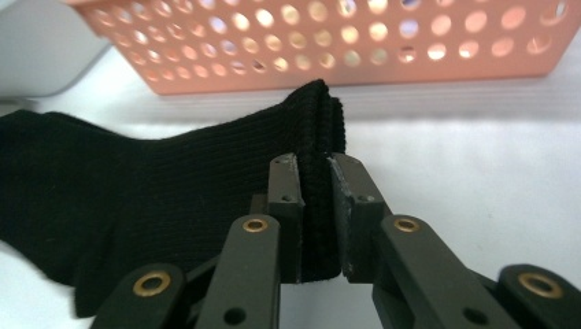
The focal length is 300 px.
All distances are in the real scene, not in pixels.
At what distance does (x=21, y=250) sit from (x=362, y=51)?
229 mm

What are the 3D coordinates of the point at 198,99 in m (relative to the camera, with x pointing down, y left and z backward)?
(-0.050, 0.070, -0.229)

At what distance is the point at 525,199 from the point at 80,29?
386mm

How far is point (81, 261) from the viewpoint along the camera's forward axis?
0.150m

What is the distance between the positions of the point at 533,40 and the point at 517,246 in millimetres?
100

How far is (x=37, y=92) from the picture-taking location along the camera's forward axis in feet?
0.949

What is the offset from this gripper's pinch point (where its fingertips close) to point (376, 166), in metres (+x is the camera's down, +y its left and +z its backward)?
(-0.005, -0.035, -0.040)

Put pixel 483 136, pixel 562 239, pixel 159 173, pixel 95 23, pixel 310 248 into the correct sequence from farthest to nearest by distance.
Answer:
pixel 95 23 → pixel 159 173 → pixel 483 136 → pixel 562 239 → pixel 310 248

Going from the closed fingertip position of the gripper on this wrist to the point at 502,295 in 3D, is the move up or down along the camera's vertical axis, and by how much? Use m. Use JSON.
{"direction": "down", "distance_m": 0.018}

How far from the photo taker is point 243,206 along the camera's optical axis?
129 millimetres

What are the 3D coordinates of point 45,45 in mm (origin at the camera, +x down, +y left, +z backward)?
(-108, 223, -270)

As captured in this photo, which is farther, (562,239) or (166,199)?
(166,199)

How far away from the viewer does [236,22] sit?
16.9 centimetres

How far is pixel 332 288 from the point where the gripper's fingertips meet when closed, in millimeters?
47

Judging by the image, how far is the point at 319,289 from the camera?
124 mm

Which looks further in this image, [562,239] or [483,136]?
[483,136]

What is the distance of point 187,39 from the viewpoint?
187 mm

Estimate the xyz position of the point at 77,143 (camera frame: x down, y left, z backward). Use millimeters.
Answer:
(-14, 144, -201)

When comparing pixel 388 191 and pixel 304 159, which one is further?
pixel 388 191

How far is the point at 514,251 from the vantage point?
11.4 centimetres

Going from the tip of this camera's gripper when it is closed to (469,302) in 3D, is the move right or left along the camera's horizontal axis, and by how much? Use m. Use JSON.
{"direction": "right", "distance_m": 0.021}

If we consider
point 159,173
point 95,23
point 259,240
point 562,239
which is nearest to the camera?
point 259,240

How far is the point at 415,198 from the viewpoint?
0.137m

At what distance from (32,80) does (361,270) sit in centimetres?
34.4

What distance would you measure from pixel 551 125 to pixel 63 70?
38.2cm

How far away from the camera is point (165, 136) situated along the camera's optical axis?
21.2 centimetres

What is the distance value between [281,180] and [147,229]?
9.7 centimetres
